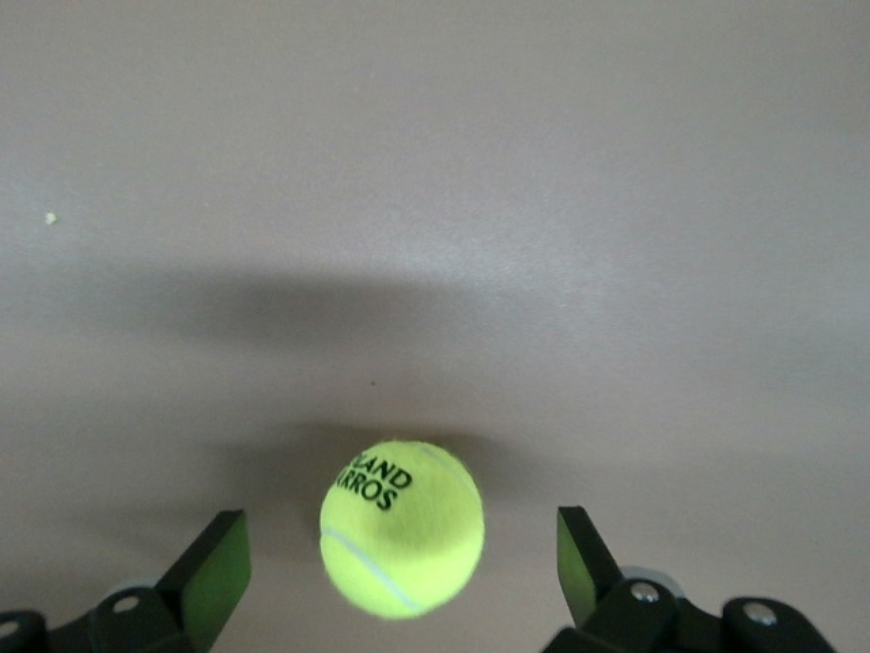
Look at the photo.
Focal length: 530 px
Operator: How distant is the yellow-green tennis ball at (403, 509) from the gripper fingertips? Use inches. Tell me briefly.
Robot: Measured at the fingertips, my distance to the yellow-green tennis ball at (403, 509) is 1.1 inches.
